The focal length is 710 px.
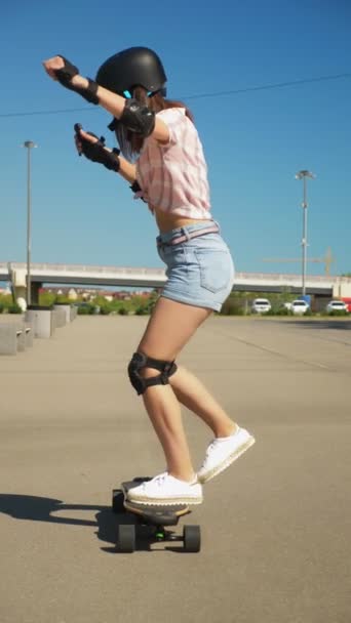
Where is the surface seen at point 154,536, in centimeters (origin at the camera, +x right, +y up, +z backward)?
(-8, -90, -284)

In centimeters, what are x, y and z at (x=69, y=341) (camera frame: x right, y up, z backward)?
(-234, -67, -1567)

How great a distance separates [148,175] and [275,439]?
2733mm

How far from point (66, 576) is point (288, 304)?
56138mm

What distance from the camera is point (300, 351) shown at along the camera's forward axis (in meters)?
13.5

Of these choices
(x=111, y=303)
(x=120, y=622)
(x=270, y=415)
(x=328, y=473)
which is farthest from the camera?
(x=111, y=303)

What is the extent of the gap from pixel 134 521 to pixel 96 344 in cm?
1222

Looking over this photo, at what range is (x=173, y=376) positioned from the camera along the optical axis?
9.58 feet

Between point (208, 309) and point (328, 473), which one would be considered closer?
point (208, 309)

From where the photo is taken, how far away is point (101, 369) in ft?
32.7

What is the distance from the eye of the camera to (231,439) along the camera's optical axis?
118 inches

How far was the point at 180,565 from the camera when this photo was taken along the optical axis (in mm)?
2586

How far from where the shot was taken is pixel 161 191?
112 inches

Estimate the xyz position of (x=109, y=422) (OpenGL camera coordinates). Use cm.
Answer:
(-53, -89, -570)

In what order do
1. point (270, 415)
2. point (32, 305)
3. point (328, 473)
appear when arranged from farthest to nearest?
point (32, 305)
point (270, 415)
point (328, 473)

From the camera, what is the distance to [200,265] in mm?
2832

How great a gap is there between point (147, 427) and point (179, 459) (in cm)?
270

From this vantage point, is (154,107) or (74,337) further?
(74,337)

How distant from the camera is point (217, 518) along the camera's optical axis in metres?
3.15

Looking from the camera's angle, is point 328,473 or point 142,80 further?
point 328,473

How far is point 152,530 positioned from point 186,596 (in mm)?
541

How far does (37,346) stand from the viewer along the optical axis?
45.6 ft

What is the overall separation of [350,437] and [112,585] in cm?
310
